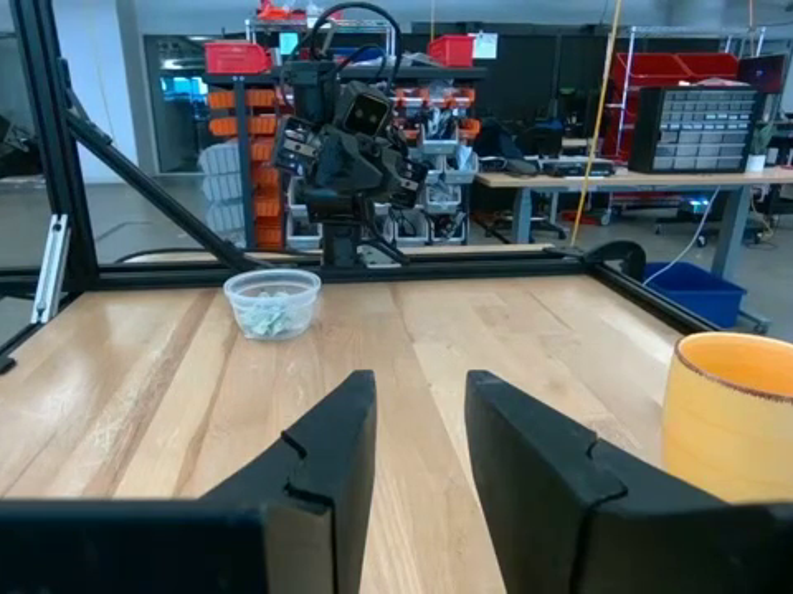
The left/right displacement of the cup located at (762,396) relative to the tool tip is 18.8 centimetres to the right.
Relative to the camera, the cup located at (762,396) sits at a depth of 26.6 centimetres.
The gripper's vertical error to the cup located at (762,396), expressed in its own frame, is 8.3 centimetres down.
